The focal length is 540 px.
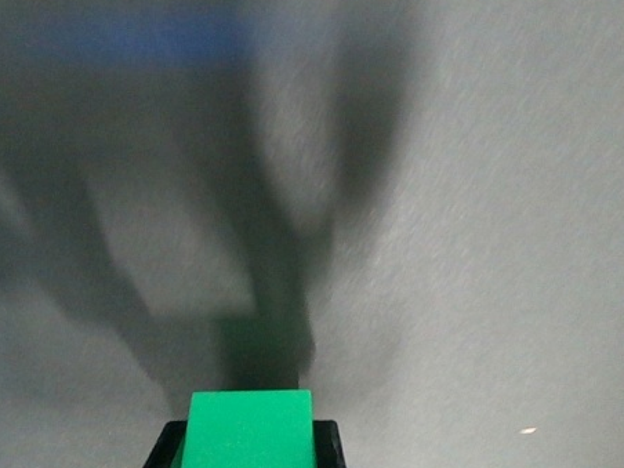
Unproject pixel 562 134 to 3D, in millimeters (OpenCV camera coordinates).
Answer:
(56, -22, 124)

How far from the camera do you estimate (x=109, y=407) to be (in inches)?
6.83

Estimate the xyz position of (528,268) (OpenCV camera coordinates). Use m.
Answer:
(0.058, 0.010, 0.147)

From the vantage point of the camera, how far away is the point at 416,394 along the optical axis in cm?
17.8

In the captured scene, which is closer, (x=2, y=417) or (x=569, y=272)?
(x=569, y=272)

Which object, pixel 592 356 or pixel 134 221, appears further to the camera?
pixel 592 356

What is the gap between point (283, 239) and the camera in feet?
0.447

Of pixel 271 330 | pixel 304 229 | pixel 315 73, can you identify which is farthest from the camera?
pixel 271 330

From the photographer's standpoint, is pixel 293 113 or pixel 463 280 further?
pixel 463 280

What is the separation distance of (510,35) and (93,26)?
0.266 feet

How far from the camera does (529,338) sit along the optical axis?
16.5cm

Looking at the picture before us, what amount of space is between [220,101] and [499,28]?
5.7 cm

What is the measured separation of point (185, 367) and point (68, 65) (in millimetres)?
95

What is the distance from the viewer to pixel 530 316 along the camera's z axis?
0.159 metres

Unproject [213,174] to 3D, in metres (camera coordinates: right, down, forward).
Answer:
(-0.023, -0.014, 0.124)

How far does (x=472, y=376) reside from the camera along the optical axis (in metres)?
0.174

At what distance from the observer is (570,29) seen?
110 millimetres

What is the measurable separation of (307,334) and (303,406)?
2.3 centimetres

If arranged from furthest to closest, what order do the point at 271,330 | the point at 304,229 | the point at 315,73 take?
1. the point at 271,330
2. the point at 304,229
3. the point at 315,73

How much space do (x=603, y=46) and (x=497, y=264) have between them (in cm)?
5.7

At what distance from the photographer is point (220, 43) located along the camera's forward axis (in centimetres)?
10.7

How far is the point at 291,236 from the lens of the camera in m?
0.136

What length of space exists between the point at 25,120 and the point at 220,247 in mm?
53
